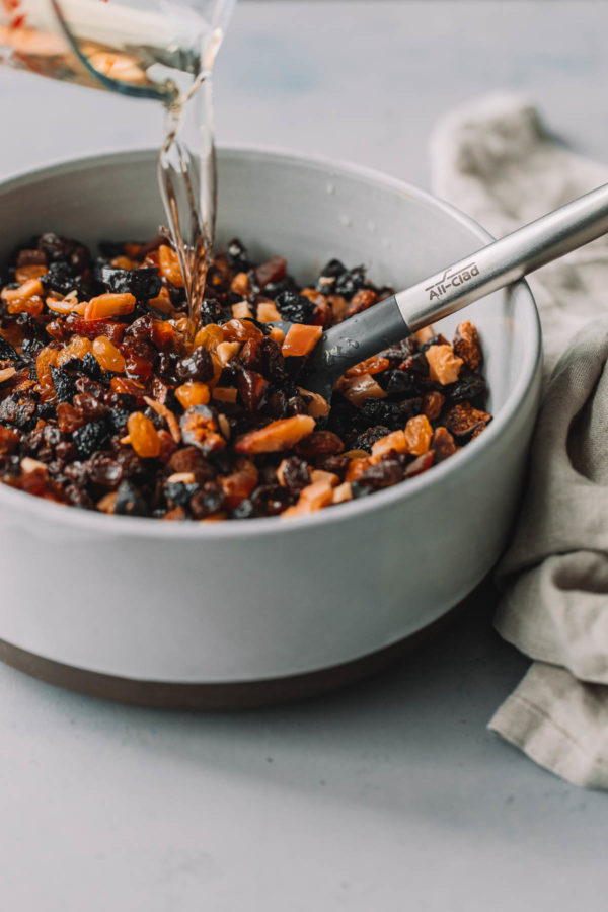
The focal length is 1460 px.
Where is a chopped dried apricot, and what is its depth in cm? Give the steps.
Pixel: (276, 435)
Endpoints: (235, 449), (313, 423)
Size in pixels = √((313 − 235)² + (449 − 423)²) = 82 px
Actual size ≈ 3.2 cm
Distance = focal length × actual size / size in pixels = 1460 × 3.2 / 82 = 57.0 cm
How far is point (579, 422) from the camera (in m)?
0.603
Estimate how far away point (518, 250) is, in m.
0.571
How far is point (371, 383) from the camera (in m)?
0.620
